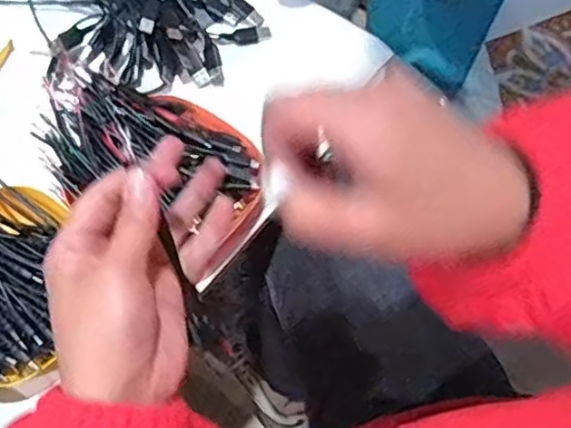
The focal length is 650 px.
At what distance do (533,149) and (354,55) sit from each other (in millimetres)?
306

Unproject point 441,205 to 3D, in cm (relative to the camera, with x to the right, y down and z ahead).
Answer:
(6.2, -0.3, 29.0)

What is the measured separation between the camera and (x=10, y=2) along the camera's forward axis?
593 mm

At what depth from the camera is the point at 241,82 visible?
0.578 meters

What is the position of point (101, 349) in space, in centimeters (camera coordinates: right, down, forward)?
(-8.5, 6.2, 28.5)

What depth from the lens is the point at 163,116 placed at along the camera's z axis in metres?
0.521

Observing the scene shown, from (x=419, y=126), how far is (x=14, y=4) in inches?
18.30

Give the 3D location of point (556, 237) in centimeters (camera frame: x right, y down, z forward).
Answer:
(11.2, 1.1, 30.6)

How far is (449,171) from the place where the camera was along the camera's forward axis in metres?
0.289

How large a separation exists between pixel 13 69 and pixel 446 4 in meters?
0.555

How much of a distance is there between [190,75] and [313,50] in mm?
111

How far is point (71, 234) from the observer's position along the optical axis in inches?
12.54

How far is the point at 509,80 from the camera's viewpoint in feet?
3.055

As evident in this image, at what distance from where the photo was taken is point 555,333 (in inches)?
12.60

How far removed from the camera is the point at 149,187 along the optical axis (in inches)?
12.58

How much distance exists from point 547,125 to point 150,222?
18.4 centimetres

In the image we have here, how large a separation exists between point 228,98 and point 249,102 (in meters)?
0.019

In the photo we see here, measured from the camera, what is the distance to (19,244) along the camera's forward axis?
0.452 m
